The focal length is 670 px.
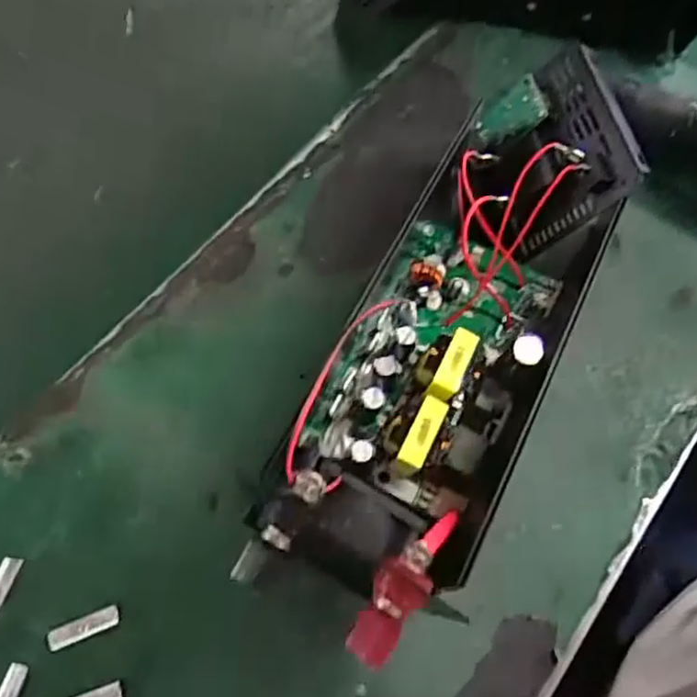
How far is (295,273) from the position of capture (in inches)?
15.24

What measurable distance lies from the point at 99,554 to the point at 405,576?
16.1 centimetres

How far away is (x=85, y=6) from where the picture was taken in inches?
23.51

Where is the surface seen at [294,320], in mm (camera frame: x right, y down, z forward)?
(-30, -15, 376)

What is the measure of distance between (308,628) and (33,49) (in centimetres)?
61.4

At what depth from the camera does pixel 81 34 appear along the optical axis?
63.2 cm

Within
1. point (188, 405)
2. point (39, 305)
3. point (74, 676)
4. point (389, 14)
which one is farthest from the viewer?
point (39, 305)

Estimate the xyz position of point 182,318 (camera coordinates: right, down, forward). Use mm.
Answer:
(-90, -17, 366)

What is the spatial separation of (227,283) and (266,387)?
6.5 cm

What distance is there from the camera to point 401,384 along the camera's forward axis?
1.160ft

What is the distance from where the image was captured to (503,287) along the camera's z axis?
381 millimetres

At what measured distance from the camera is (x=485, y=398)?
0.336m

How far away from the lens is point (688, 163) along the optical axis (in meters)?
0.401

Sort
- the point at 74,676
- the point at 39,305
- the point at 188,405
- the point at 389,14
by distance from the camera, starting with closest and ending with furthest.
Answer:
the point at 74,676 → the point at 188,405 → the point at 389,14 → the point at 39,305

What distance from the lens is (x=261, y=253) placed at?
0.388m

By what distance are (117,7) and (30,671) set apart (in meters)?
0.543

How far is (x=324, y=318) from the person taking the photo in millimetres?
377

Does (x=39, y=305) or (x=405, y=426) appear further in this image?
(x=39, y=305)

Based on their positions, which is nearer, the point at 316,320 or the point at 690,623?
the point at 316,320

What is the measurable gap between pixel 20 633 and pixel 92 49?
0.551 m

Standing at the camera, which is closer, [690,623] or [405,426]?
[405,426]

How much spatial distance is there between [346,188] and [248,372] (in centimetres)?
12.8

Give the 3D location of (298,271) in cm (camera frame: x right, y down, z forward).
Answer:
(-2.9, -4.5, 38.7)
